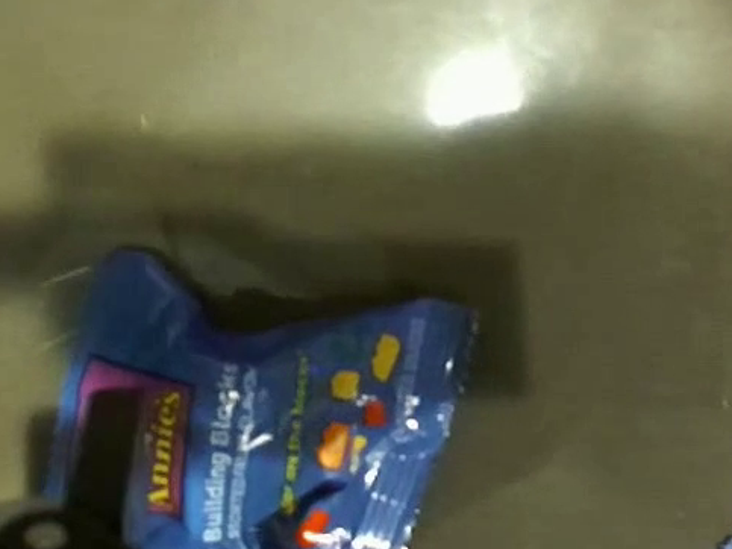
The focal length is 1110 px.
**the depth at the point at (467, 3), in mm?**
217 mm

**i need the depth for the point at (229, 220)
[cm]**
22 cm

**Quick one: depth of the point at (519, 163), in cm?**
22 cm

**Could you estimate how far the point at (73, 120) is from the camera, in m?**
0.22 m

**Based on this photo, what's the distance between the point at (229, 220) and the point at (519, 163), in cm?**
6 cm

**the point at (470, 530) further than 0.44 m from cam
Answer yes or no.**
No

